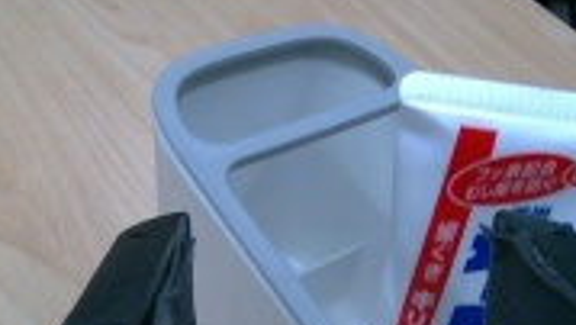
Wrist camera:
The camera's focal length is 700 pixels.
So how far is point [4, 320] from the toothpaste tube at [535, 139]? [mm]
205 mm.
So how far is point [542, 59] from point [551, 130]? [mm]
309 mm.
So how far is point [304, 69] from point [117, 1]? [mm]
222 mm.
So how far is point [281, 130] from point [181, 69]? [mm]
31 mm.
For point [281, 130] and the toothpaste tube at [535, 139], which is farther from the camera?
Point [281, 130].
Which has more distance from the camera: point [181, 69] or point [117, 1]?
Point [117, 1].
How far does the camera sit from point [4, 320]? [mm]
255 mm.
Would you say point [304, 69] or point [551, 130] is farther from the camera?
Point [304, 69].
